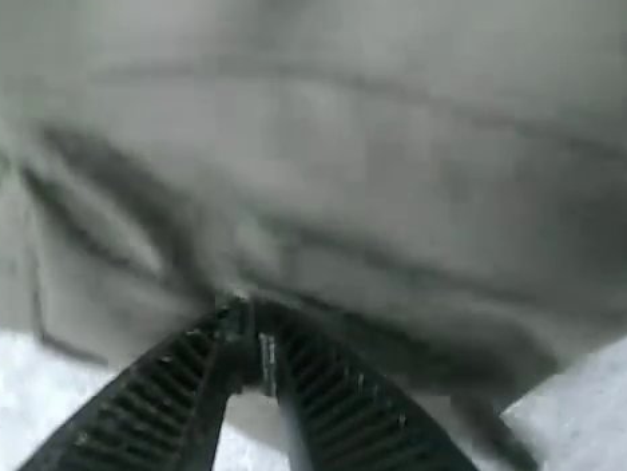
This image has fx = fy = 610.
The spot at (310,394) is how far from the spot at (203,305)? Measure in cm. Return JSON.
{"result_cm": 3.6}
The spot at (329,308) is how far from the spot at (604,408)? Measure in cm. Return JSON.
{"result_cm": 7.4}
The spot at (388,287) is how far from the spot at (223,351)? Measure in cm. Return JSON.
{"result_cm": 3.6}
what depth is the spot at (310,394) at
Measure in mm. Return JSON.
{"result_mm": 104}
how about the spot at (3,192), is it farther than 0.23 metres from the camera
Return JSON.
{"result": false}
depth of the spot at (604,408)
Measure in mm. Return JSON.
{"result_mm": 148}
